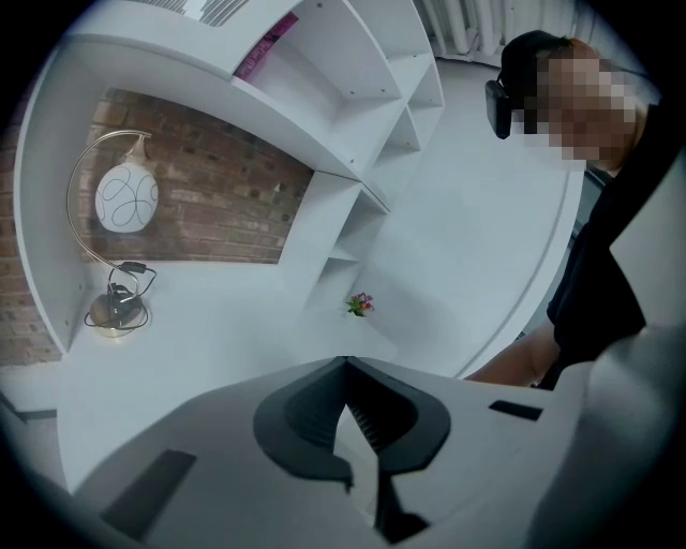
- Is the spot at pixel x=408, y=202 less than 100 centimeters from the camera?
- Yes.
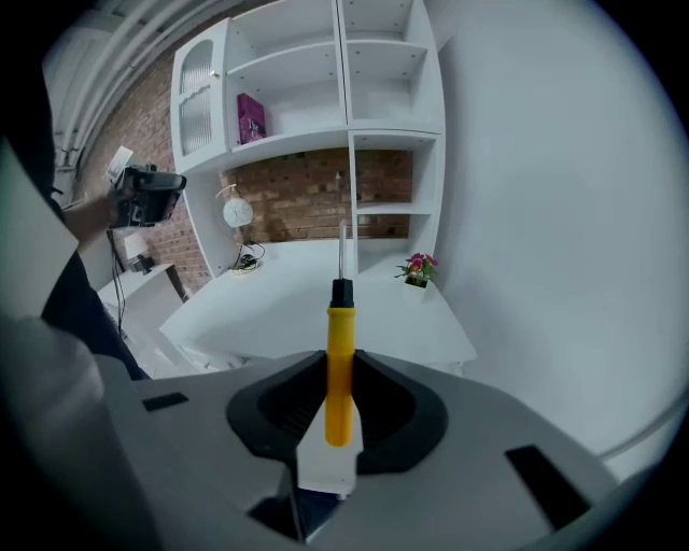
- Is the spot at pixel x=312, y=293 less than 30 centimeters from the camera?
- No.
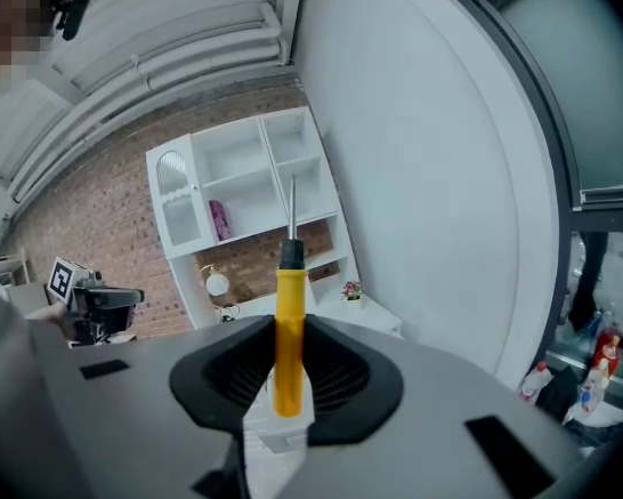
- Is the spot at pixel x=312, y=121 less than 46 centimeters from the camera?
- No.
